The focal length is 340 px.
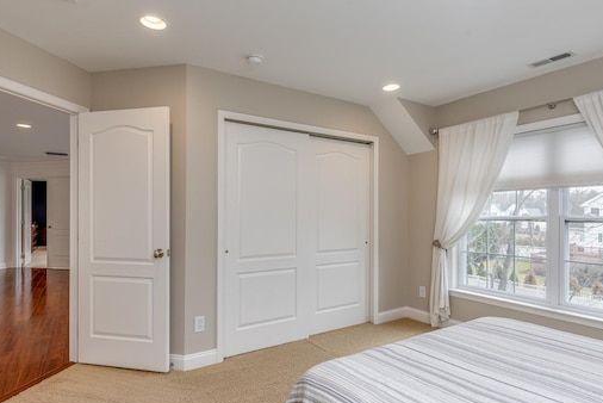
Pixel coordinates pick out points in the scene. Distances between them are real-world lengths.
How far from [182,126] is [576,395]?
275 cm

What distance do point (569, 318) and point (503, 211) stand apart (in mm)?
1063

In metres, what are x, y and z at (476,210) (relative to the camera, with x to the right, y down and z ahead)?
(1.70, 0.09, 3.35)

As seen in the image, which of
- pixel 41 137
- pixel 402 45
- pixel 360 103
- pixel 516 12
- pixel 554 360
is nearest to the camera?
pixel 554 360

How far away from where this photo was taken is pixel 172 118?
108 inches

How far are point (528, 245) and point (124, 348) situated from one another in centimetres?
360

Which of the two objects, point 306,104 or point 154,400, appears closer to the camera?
point 154,400

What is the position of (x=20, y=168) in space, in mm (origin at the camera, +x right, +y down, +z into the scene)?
(-6011, -690, 7254)

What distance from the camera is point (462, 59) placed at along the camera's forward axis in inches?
106

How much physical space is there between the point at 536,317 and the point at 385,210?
1.70 metres

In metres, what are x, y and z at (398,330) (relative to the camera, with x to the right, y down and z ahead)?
(1.02, 1.36, 3.54)

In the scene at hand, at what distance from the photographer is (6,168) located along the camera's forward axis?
23.6ft

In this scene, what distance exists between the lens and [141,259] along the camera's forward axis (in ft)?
8.58

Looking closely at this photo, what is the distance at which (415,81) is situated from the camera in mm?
3158

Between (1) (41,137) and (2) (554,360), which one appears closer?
(2) (554,360)

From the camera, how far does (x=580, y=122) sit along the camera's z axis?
9.08 feet

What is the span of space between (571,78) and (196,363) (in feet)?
12.4

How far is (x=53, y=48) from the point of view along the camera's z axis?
8.08ft

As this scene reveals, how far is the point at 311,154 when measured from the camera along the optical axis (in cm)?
345

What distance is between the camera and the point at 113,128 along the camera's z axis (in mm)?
2692

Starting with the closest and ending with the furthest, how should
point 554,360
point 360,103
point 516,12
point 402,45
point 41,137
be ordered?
point 554,360, point 516,12, point 402,45, point 360,103, point 41,137

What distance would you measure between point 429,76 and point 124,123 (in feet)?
8.44

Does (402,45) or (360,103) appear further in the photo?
(360,103)
